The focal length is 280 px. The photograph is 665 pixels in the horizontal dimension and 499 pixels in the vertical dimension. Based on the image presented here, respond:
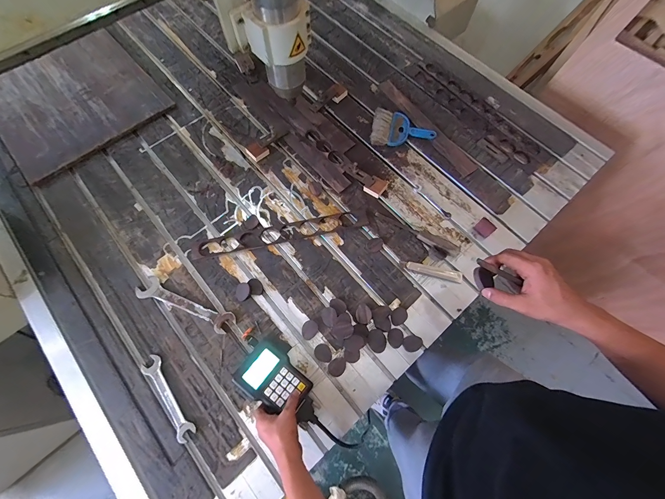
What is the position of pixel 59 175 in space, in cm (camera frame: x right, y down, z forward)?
(-76.8, -20.7, 79.8)

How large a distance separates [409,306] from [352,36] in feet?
3.101

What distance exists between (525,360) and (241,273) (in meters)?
1.370

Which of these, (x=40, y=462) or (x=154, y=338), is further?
(x=40, y=462)

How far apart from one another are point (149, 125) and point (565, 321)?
1.101 m

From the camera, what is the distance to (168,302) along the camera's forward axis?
2.216 ft

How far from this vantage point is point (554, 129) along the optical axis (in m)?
0.875

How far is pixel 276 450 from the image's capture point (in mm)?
476

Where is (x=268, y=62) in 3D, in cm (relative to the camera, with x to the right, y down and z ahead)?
(-14.7, -43.1, 65.3)

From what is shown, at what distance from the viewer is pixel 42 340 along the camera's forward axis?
64.4 centimetres

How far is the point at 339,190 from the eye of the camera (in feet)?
2.578

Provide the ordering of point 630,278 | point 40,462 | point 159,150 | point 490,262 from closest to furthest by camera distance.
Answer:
1. point 490,262
2. point 159,150
3. point 630,278
4. point 40,462

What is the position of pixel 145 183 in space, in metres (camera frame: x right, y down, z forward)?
(-0.525, -0.186, 0.795)

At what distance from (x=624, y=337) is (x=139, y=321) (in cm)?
88.4

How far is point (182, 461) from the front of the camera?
0.565 m

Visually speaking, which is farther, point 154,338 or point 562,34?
point 562,34

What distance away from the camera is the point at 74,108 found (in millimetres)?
867

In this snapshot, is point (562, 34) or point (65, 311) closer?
point (65, 311)

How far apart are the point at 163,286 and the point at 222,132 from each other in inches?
19.03

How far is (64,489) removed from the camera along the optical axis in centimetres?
117.7

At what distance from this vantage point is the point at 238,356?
64.1 cm

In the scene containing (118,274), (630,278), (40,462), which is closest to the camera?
(118,274)

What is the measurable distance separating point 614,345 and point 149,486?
32.23 inches
